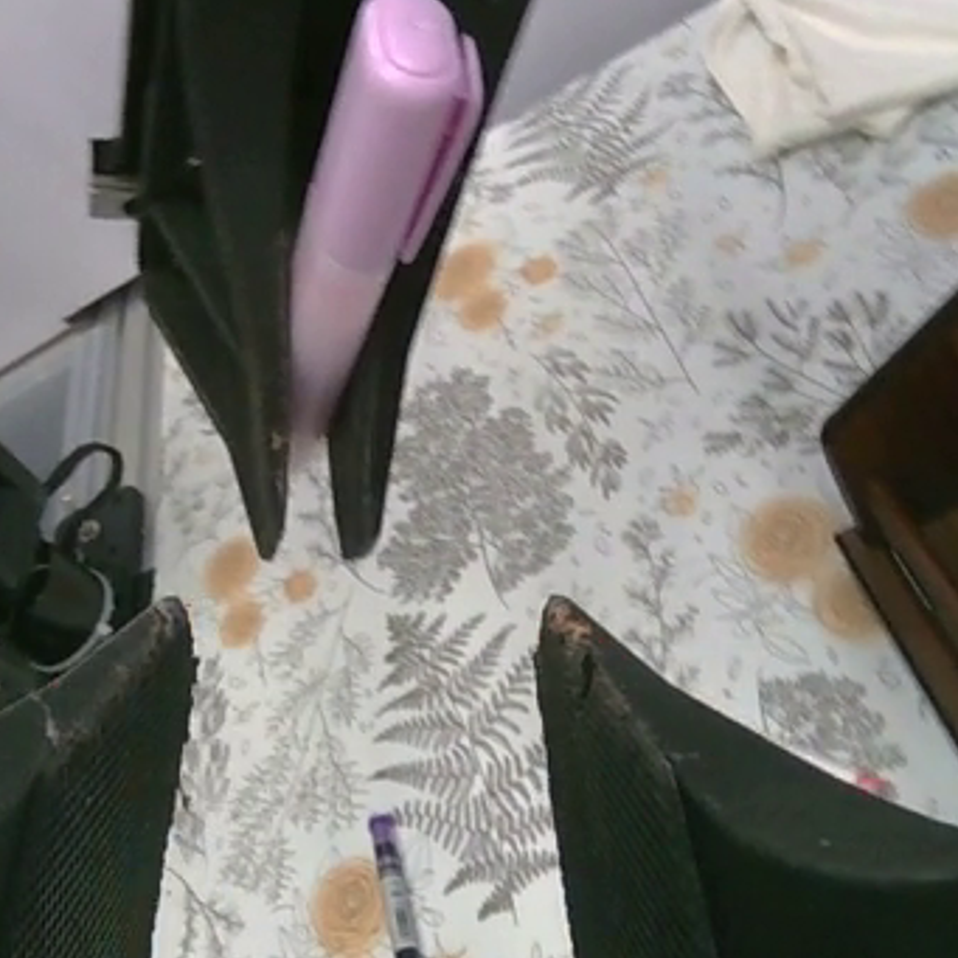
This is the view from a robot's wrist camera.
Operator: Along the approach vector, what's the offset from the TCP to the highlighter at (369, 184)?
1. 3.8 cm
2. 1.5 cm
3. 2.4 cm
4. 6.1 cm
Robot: 4.
